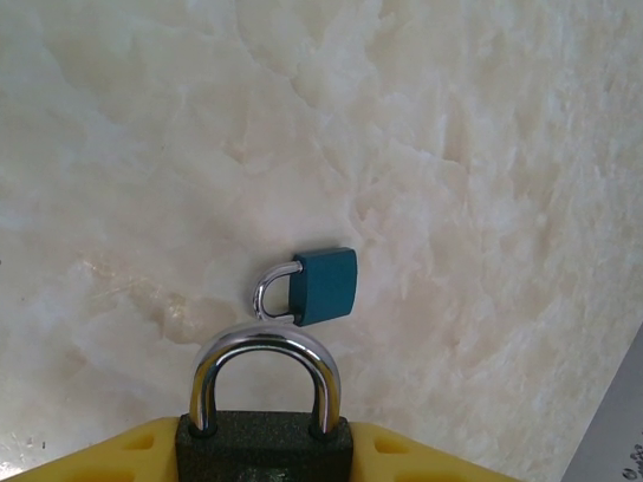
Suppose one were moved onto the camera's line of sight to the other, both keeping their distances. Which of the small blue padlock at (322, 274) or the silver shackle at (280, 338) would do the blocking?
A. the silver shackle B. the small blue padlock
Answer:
A. the silver shackle
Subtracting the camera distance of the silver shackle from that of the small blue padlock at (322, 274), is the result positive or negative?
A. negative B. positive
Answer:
B. positive
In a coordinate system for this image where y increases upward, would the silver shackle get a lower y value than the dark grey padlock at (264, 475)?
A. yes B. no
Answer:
B. no
